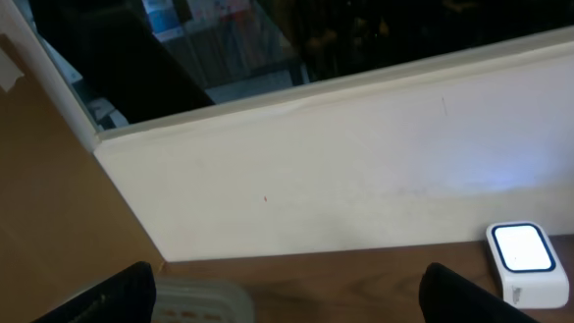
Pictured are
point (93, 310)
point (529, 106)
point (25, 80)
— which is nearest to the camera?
point (93, 310)

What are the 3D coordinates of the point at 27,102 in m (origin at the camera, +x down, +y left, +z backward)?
(-0.107, 0.473, -0.574)

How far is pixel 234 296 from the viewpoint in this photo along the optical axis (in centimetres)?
34.5

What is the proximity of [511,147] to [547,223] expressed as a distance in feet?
0.635

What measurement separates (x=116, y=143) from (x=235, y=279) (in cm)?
40.3

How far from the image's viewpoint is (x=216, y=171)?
0.666 metres

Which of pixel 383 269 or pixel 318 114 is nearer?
pixel 318 114

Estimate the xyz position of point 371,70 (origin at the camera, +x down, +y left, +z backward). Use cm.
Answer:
(-15.7, -14.5, -55.2)

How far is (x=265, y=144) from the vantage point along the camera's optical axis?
61.3 centimetres

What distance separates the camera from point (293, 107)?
56.5cm

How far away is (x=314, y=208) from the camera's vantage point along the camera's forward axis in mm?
675

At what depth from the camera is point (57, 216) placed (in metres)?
0.594

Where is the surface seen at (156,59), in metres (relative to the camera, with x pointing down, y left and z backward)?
(-0.193, 0.248, -0.603)

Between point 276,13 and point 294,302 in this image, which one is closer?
point 276,13

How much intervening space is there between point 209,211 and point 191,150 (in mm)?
160

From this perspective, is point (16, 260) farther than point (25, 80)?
No

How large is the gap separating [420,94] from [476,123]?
4.18 inches

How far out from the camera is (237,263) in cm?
78.1

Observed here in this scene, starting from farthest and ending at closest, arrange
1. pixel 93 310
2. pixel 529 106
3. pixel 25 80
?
pixel 25 80 > pixel 529 106 > pixel 93 310

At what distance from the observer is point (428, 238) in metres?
0.667

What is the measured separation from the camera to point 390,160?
0.585m

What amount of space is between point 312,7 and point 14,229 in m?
0.613

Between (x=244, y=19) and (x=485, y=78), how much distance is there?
1.287ft
